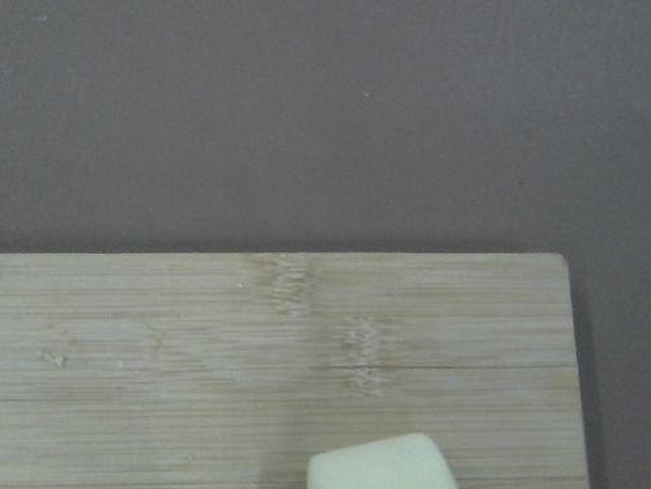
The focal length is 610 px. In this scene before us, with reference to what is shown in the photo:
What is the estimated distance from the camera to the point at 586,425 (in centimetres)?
19.4

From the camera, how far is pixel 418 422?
17.6 centimetres

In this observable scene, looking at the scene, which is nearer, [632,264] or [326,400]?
[326,400]

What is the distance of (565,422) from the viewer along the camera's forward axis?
179 millimetres

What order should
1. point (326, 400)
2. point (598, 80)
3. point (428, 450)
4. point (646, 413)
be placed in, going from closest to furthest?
1. point (428, 450)
2. point (326, 400)
3. point (646, 413)
4. point (598, 80)

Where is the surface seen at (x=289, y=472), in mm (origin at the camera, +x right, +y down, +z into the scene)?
(-10, 64, 172)

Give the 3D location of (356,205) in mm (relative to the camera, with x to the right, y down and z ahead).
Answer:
(10, -13, 204)

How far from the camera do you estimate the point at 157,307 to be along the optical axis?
17.9 centimetres

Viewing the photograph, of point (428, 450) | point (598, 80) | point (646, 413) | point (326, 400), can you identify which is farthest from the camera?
point (598, 80)

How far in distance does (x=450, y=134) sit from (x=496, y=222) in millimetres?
34

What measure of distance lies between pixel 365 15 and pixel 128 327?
0.134 meters

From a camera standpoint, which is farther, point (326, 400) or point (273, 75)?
point (273, 75)

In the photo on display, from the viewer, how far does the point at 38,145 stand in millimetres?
202

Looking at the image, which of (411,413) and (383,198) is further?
(383,198)

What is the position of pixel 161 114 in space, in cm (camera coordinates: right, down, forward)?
(-5.6, -4.4, 20.6)

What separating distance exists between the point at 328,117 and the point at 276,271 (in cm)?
6.1

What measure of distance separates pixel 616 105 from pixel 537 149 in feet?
0.112

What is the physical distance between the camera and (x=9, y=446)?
170mm

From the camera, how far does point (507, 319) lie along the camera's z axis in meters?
0.183

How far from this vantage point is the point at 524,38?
8.57 inches

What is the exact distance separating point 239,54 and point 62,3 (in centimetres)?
6.6

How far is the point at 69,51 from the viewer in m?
0.209

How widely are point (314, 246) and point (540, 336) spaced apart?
0.246 feet
